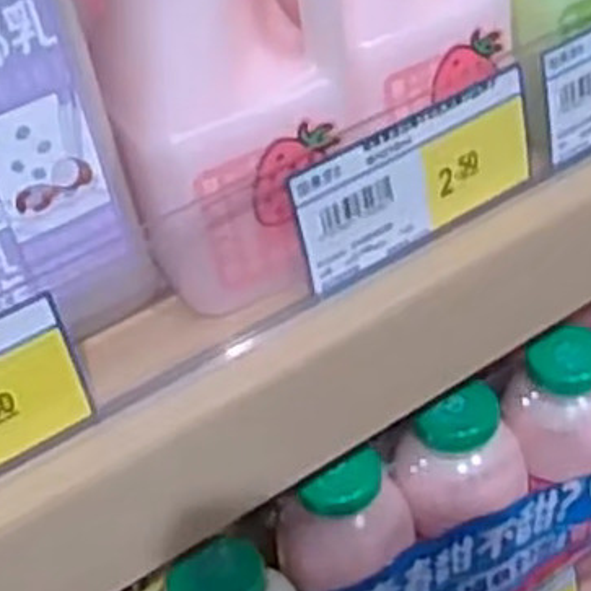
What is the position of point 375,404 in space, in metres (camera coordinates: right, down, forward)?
(0.023, 0.031, 0.331)

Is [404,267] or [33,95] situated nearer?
[33,95]

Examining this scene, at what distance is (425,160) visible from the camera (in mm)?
316

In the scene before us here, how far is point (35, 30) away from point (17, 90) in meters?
0.015

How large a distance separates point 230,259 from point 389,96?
0.064m

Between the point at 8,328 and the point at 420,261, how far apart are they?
0.119 meters

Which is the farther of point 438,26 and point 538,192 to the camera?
point 538,192

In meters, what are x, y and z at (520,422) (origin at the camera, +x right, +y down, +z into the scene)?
(0.091, 0.051, 0.463)

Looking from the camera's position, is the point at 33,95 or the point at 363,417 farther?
the point at 363,417

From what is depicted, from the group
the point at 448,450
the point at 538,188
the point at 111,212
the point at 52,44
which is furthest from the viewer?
the point at 448,450

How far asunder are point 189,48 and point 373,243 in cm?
7.7

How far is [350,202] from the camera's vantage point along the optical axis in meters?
0.308

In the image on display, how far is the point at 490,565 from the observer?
0.469 meters

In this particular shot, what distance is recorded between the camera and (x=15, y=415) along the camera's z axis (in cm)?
28.0

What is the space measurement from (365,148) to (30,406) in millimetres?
107

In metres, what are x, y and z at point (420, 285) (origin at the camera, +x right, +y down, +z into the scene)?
(0.036, -0.003, 0.328)

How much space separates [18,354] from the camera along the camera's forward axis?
274 millimetres

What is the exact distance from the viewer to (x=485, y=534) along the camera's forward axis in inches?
18.07

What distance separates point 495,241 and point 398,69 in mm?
64

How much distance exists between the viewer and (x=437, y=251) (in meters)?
0.331

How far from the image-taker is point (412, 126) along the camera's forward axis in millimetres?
310

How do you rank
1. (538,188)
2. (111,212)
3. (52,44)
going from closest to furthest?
(52,44), (111,212), (538,188)

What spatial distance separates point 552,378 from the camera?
1.495ft
